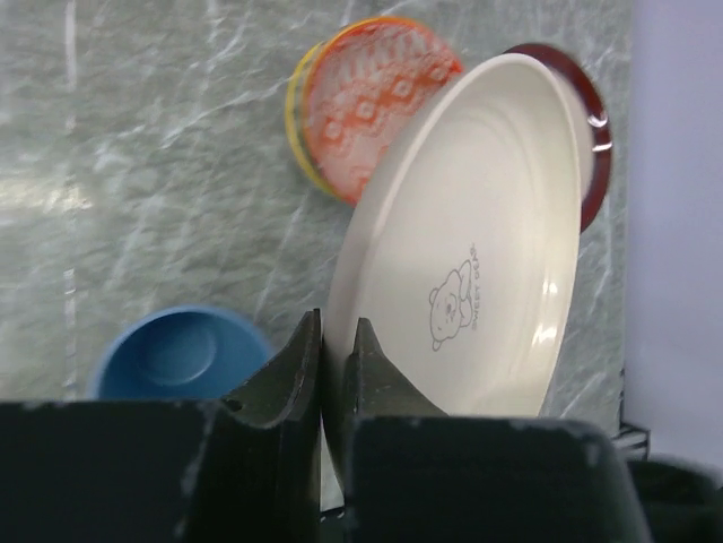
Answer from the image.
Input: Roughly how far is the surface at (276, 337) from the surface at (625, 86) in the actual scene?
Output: Looks like 53 centimeters.
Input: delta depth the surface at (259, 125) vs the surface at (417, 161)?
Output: Looks like 19 centimeters.
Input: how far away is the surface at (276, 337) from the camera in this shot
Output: About 36 centimeters.
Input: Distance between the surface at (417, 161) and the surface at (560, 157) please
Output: approx 10 centimeters
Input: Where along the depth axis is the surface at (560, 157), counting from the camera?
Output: Somewhere near 21 centimeters.
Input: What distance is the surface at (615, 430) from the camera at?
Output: Estimated at 56 centimeters.
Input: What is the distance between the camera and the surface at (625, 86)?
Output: Estimated at 55 centimeters.
